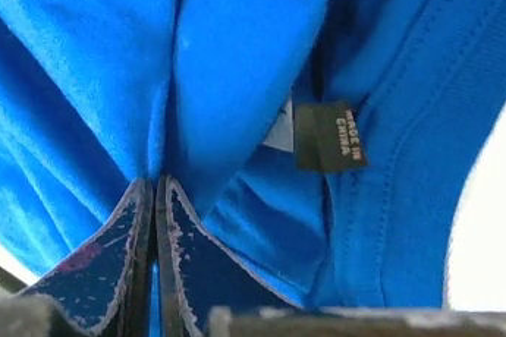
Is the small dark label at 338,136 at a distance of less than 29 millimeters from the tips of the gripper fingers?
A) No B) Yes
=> A
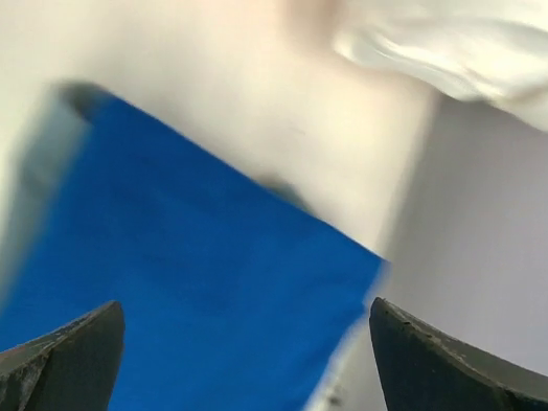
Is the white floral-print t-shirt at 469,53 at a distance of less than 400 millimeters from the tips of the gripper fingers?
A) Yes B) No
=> A
